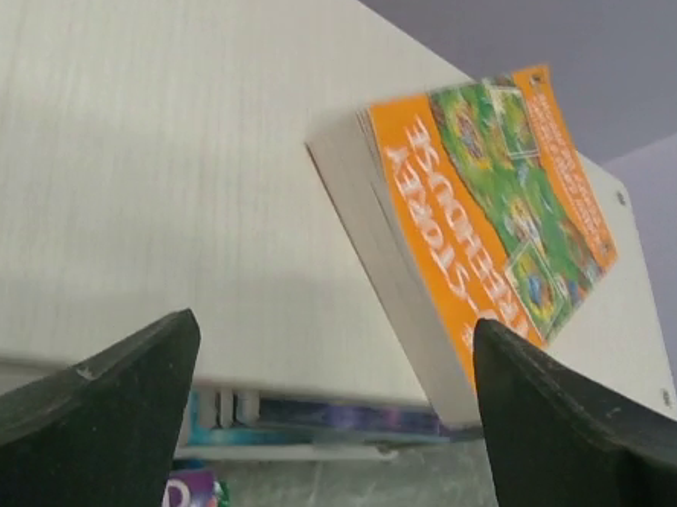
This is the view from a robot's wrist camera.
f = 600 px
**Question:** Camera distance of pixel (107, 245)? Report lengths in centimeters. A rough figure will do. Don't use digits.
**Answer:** Seventeen centimetres

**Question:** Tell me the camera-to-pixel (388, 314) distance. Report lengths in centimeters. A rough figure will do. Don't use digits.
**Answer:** Twenty-four centimetres

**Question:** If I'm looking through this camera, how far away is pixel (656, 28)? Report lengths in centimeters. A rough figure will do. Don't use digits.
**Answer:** Sixty-five centimetres

